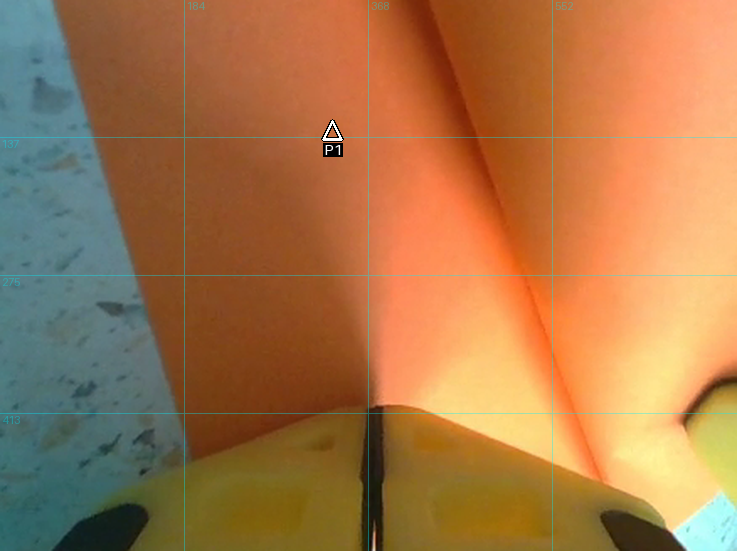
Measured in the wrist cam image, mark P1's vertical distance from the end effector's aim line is 0.047 m up.
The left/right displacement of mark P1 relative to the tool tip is 0.005 m to the left.
